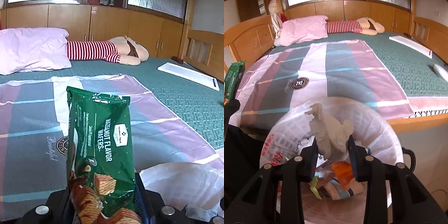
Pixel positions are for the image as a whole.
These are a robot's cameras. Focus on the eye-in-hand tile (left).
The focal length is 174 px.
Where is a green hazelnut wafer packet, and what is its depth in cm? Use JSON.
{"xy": [100, 157], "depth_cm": 9.9}
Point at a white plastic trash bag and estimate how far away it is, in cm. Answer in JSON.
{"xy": [184, 182], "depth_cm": 29.5}
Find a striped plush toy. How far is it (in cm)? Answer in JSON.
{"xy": [108, 50], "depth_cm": 118.6}
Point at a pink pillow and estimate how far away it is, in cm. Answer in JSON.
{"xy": [32, 50], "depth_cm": 89.8}
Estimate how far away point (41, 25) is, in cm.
121.7
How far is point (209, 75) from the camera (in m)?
1.375
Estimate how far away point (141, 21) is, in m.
1.420
